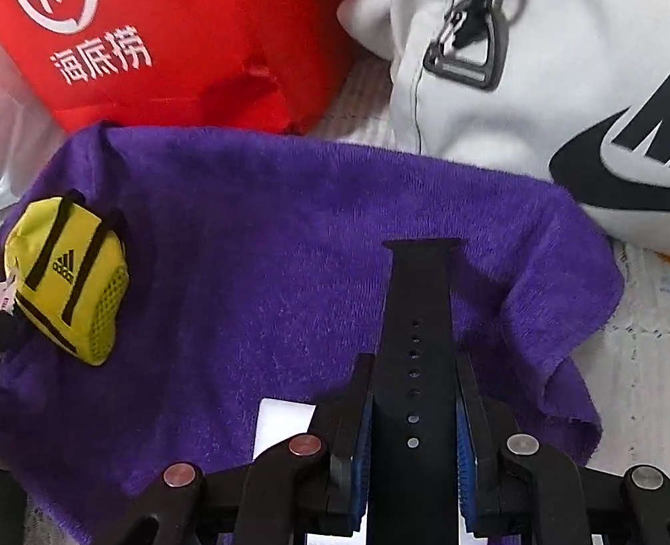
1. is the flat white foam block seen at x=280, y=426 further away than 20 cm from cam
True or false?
false
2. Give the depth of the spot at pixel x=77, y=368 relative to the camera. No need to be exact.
about 19 cm
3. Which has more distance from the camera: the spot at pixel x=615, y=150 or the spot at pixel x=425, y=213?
the spot at pixel x=425, y=213
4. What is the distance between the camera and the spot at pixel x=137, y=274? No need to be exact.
about 21 cm
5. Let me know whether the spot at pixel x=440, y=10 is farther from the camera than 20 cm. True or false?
false
